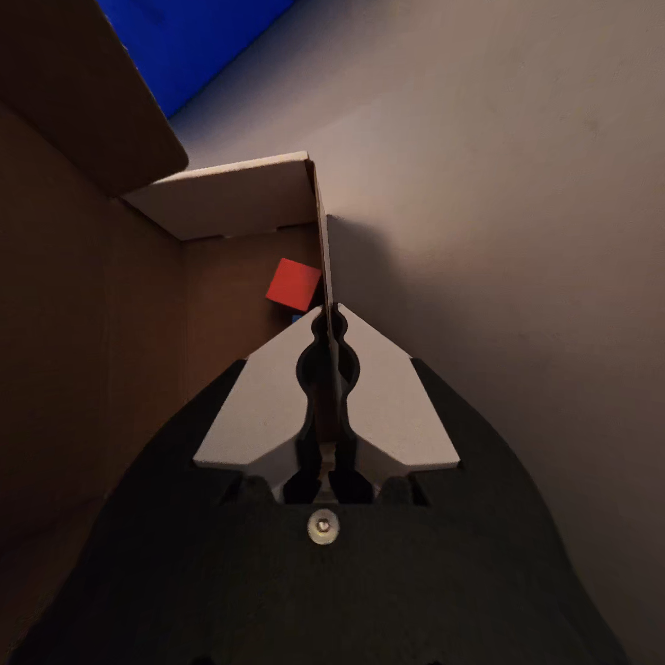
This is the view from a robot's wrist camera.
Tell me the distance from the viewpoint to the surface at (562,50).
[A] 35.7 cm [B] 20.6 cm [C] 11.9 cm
[C]
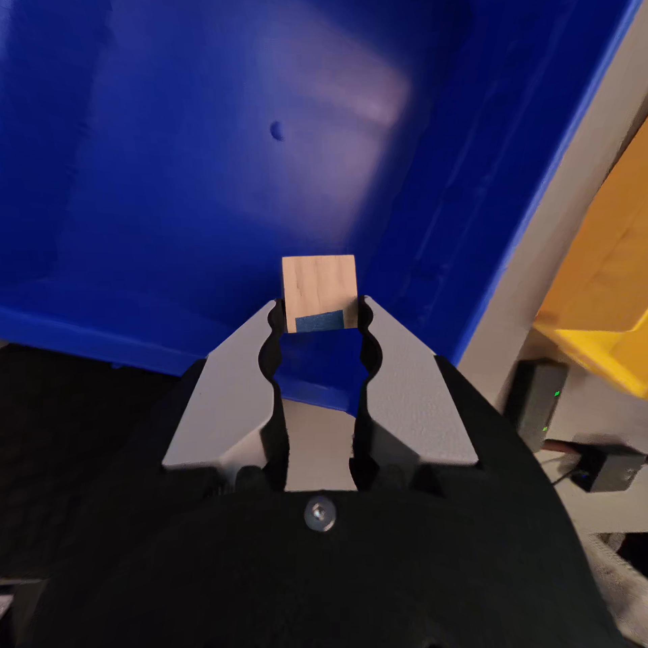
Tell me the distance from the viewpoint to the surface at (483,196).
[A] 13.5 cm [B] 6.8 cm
[A]
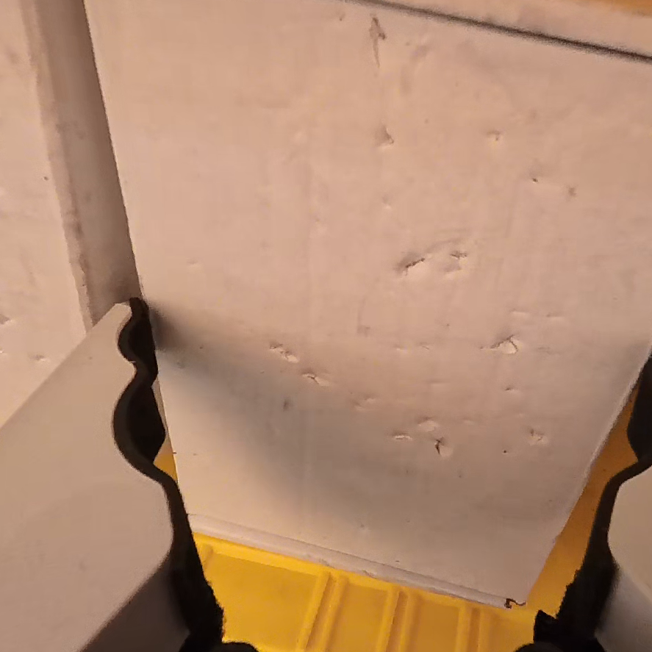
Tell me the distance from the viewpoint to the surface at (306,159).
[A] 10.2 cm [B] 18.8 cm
[A]
